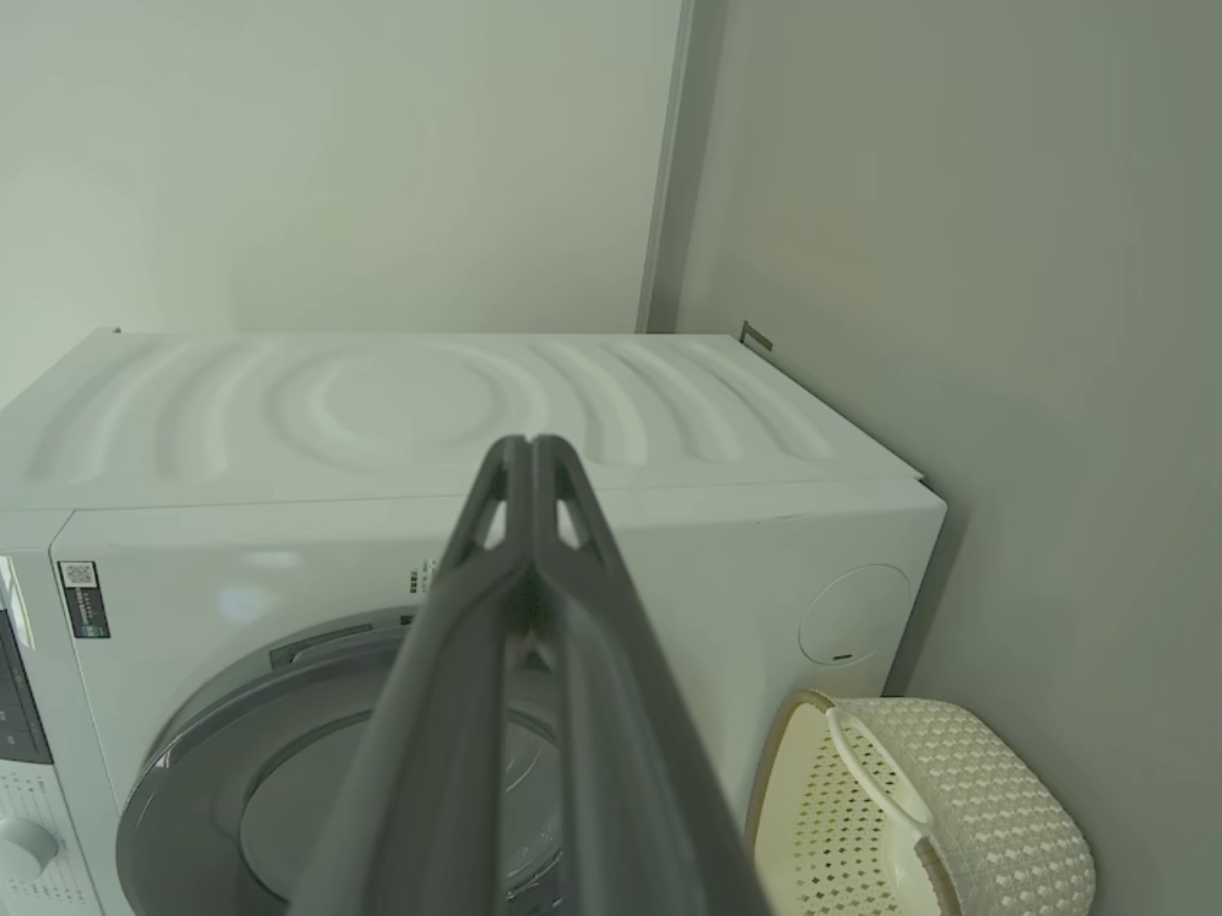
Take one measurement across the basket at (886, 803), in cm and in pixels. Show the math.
True size ≈ 22.4 cm
Edge pixels: (751, 803), (1057, 803)
Apparent size = 1057 - 751 = 306 px
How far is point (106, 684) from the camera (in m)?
0.567
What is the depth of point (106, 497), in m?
0.577
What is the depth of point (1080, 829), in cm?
45.4
